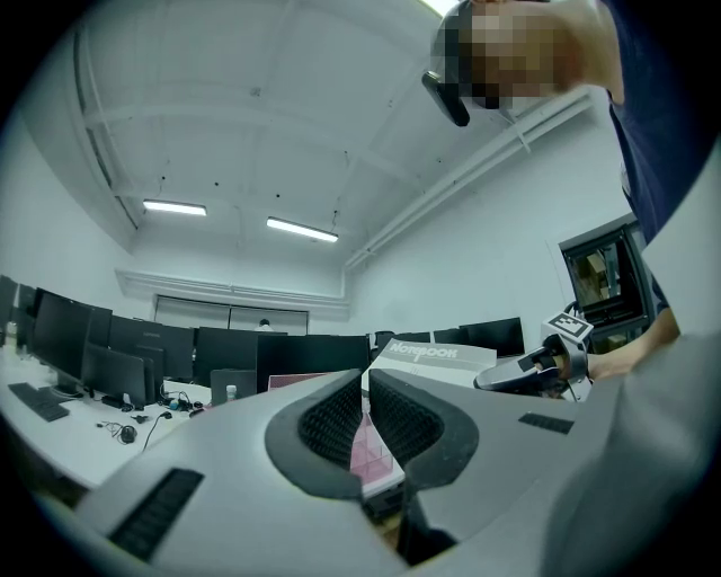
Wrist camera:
Operator: is pixel x=355, y=231 further away than 1m from cam
True or false?
Robot: true
Operator: What's the depth to pixel x=268, y=280 in metres? Digits only.
Robot: 3.03
Operator: Looking at this photo, what's the depth of pixel x=498, y=367 in metres? Digits only.
Robot: 0.17
Operator: Taking depth into account, what's the distance between pixel x=451, y=352 and pixel x=268, y=280 in metres? Digits only.
Robot: 3.39
Operator: Let me know the depth of pixel x=370, y=167. Give it in metres. Digits only.
Robot: 1.94
Operator: Is it pixel x=251, y=293 or pixel x=303, y=325 that's closer to the camera?
Robot: pixel x=251, y=293
